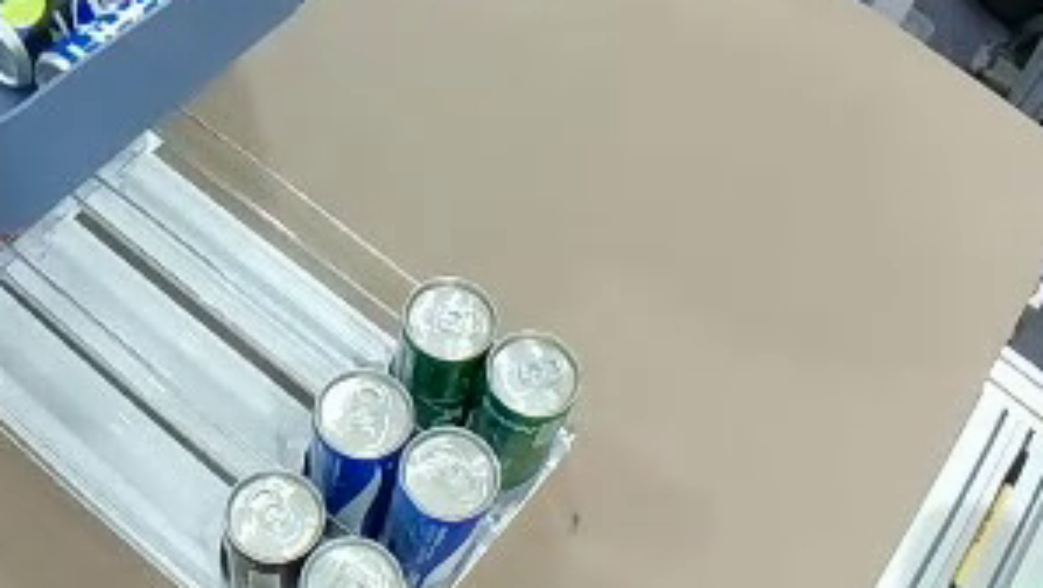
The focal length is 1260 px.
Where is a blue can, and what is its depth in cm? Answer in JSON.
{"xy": [362, 425], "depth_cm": 64.2}
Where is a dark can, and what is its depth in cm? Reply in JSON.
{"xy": [274, 512], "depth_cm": 63.2}
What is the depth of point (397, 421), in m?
0.645
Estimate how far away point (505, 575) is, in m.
0.760
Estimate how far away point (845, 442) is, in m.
0.833
